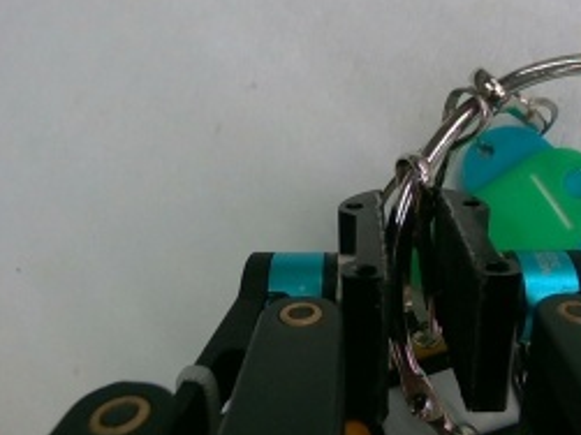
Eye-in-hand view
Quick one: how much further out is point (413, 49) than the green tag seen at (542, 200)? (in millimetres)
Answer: 21 millimeters
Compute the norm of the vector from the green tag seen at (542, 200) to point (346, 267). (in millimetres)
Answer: 55 millimeters
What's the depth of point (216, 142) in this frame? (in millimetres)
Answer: 137 millimeters
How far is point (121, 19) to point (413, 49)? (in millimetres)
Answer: 84 millimeters
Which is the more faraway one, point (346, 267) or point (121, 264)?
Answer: Point (121, 264)
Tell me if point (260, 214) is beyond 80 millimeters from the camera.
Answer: Yep
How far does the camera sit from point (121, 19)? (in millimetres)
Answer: 151 millimeters
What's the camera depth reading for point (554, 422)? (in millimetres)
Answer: 62 millimeters
